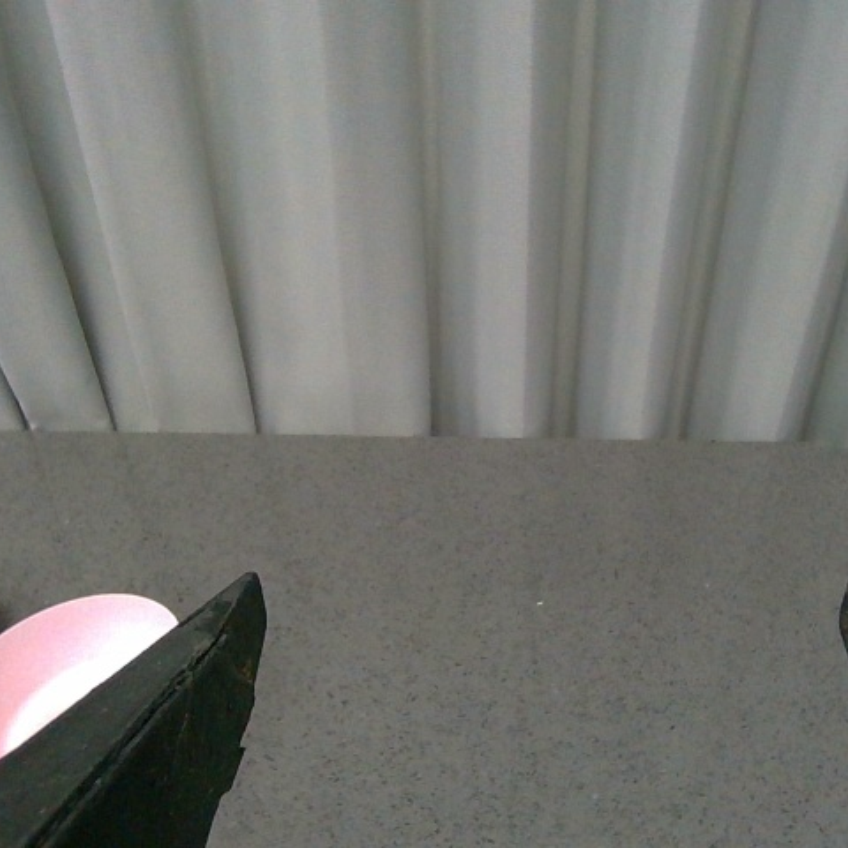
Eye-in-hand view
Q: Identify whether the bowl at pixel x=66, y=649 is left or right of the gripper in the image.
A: left
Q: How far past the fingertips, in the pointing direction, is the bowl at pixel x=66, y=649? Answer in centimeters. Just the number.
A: 23.0
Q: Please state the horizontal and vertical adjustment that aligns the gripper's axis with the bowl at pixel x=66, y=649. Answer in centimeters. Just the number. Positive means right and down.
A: [-26.6, 26.2]
